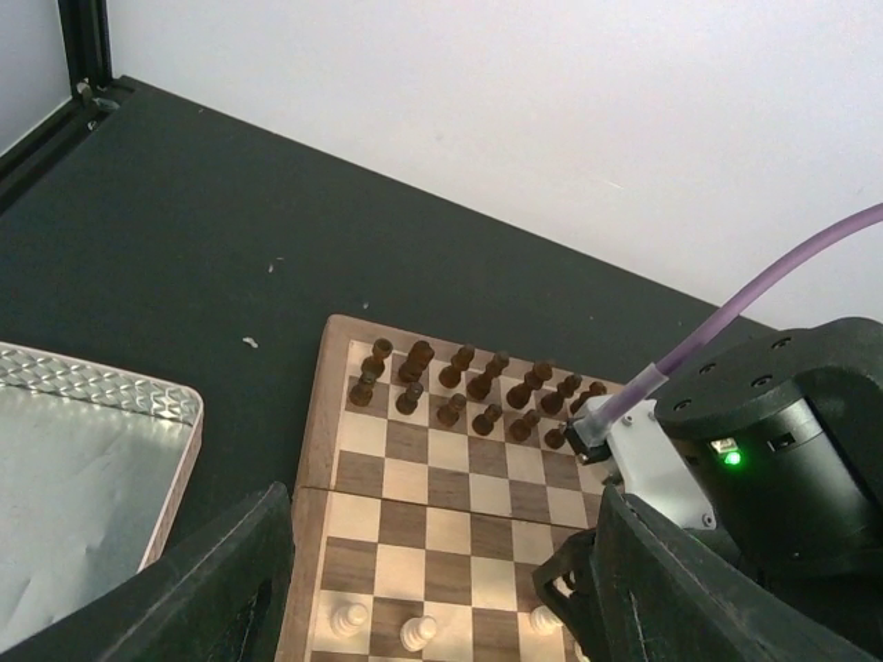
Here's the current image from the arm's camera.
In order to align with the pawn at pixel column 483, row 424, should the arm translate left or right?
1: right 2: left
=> 1
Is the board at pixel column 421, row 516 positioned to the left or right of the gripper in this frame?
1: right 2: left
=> 2
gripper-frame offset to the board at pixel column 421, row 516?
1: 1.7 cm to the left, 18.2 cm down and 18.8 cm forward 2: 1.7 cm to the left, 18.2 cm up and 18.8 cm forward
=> 1
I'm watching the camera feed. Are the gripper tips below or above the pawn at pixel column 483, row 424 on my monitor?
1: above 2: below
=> 2
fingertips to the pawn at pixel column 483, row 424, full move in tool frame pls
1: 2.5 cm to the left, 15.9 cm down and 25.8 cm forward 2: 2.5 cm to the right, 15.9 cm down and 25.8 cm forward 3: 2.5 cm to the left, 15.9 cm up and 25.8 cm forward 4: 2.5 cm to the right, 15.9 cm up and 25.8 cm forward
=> 2
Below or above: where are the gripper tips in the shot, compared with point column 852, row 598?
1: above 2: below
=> 1
